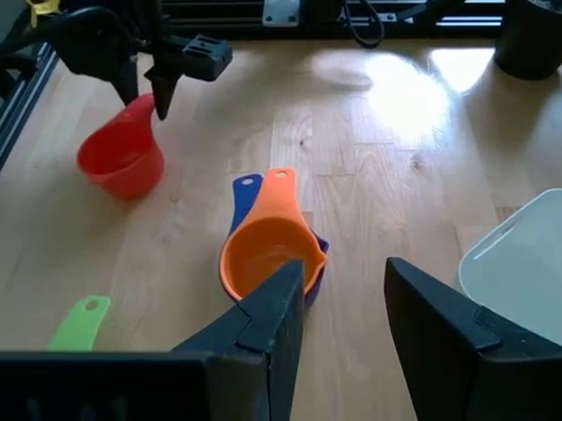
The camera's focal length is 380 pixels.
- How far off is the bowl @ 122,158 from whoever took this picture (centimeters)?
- 41.2 cm.
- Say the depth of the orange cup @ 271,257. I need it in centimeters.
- 31.8 cm.
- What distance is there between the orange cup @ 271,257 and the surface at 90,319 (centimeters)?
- 15.4 cm.
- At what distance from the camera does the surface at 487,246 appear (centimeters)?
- 28.9 cm.
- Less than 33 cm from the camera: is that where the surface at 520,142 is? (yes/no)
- No.
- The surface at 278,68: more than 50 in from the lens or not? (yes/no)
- No.
